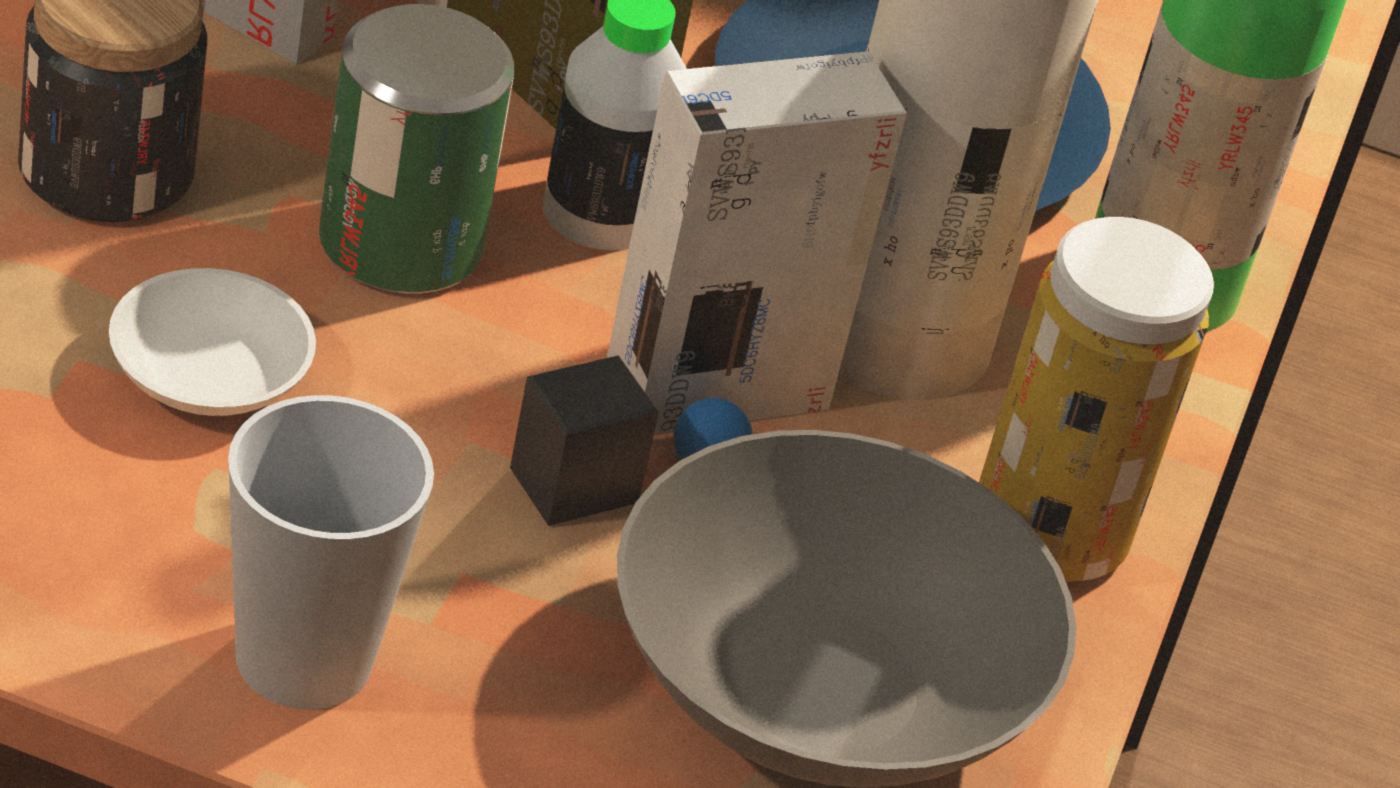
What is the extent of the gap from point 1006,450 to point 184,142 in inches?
15.22

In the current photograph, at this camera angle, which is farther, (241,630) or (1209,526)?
(1209,526)

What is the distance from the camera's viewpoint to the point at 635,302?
156.1 cm

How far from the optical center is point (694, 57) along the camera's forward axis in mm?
1788

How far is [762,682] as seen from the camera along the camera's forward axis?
148.3 centimetres

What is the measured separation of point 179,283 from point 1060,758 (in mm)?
427

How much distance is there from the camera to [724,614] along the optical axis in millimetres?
1505

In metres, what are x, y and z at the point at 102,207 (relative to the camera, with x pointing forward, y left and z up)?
(1.613, 0.262, 0.082)

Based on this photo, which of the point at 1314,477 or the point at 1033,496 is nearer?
the point at 1033,496

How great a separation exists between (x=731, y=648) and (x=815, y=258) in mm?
172

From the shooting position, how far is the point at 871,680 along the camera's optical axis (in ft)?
4.90

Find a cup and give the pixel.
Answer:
[308, 577]

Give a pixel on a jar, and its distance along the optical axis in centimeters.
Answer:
(1099, 388), 148.0 centimeters

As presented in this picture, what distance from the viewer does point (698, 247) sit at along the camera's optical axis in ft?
4.97

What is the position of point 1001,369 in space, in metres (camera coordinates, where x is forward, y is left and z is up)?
(1.656, -0.136, 0.011)

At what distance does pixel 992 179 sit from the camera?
1.55 m

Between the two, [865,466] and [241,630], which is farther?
[865,466]

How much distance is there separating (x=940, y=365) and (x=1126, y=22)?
1.071 feet

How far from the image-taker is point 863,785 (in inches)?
55.57
